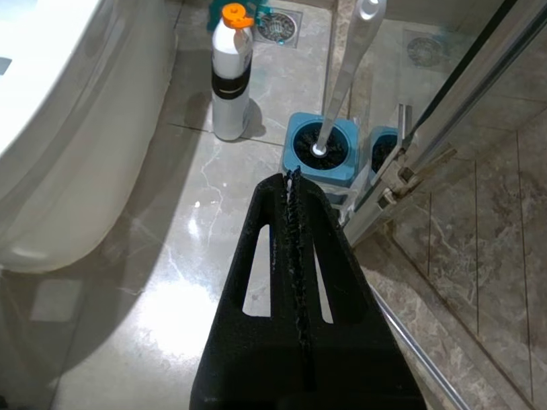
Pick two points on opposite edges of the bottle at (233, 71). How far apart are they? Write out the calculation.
Physical size ≈ 5.8 cm
Edges: (212, 70), (250, 72)
Size in pixels = √((250 − 212)² + (72 − 70)²) = 38 px
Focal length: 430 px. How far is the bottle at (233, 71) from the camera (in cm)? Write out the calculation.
Depth = focal length × physical size ÷ size in pixels = 430 × 5.8 ÷ 38 = 65.6 cm
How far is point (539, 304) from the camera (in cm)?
68.2
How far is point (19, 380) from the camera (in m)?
0.636
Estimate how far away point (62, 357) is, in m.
0.650
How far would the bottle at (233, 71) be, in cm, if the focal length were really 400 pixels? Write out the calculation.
Depth = focal length × physical size ÷ size in pixels = 400 × 5.8 ÷ 38 = 61.1 cm
